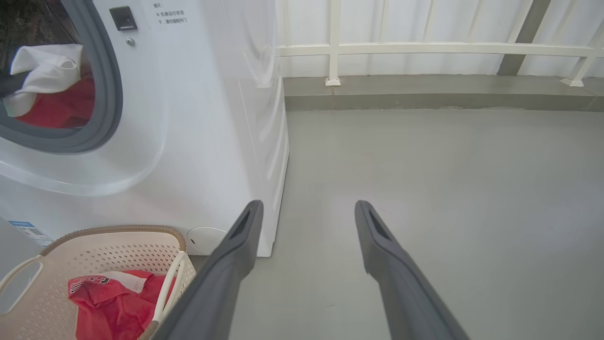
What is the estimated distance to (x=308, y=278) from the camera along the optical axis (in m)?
0.49

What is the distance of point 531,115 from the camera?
0.93m

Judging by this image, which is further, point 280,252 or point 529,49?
point 529,49

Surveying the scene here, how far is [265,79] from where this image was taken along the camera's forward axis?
1.462 ft

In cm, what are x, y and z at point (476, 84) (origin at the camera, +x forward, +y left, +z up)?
(102.1, -79.9, 46.8)

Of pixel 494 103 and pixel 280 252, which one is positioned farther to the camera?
pixel 494 103

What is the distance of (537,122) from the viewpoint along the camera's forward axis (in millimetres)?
885

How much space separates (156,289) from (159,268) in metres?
0.05

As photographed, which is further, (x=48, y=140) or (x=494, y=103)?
(x=494, y=103)

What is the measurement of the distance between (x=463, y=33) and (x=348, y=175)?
0.87 meters

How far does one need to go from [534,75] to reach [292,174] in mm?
1353

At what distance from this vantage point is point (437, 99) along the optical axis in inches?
38.69

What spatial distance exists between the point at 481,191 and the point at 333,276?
1.640ft

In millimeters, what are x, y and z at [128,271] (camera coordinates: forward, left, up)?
(471, 350, -171)

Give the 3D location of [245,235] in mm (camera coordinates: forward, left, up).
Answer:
(80, 18, -16)

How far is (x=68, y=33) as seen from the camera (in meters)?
0.54

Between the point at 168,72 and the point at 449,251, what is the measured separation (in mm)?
608

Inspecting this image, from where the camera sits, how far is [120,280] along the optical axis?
454 millimetres

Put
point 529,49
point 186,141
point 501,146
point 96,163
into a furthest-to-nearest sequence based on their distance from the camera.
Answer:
point 529,49 → point 501,146 → point 96,163 → point 186,141

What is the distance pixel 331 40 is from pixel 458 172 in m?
0.72

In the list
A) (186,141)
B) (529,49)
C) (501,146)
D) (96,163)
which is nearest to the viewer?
(186,141)

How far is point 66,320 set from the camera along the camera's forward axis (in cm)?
42.0

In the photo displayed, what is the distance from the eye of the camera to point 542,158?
72.5 cm
